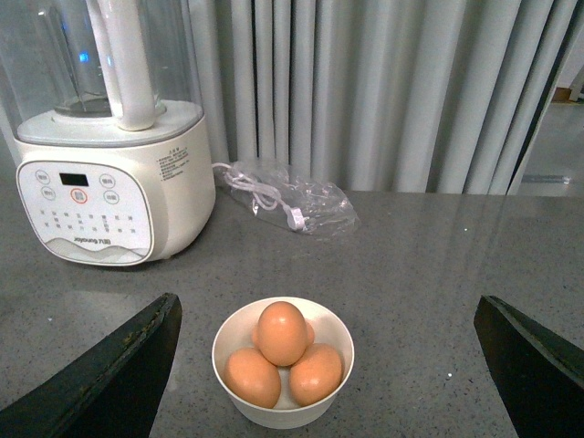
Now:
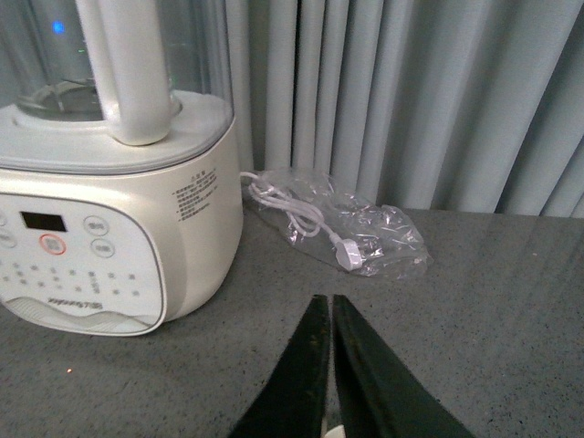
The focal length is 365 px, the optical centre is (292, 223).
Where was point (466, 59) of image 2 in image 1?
[382, 71]
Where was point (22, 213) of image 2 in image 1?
[60, 174]
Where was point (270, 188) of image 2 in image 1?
[240, 175]
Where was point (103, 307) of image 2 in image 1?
[111, 243]
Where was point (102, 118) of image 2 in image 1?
[111, 115]
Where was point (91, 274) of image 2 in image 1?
[104, 217]
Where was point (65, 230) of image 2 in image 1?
[87, 185]
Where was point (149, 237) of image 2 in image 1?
[141, 188]
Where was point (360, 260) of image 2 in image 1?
[302, 221]
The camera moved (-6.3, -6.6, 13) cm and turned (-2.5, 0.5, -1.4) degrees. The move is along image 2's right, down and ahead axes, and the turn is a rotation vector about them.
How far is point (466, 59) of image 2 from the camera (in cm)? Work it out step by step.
In image 1: (382, 71)
Lens distortion: small
With the camera's turn undone = (382, 71) rotated by (2.5, -0.5, 1.4) degrees = (384, 55)
Parallax in x = 384 - 466 = -82 px
Pixels from centre = 384 - 292 = 92 px
Depth = (focal length × move right - pixels from centre × move ahead) / parallax = (365 × (-6.3) - 92 × 13) / (-82) = (-2299.5 - 1196) / (-82) = -3495.5 / (-82) = 42.6 cm
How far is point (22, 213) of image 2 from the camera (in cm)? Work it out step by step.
In image 1: (60, 174)
Lens distortion: small
With the camera's turn undone = (60, 174) rotated by (2.5, -0.5, 1.4) degrees = (55, 152)
Parallax in y = 152 - 213 = -61 px
Pixels from centre = 152 - 223 = -71 px
Depth = (focal length × move down - pixels from centre × move ahead) / parallax = (365 × (-6.6) - (-71) × 13) / (-61) = (-2409 - (-923)) / (-61) = -1486 / (-61) = 24.4 cm
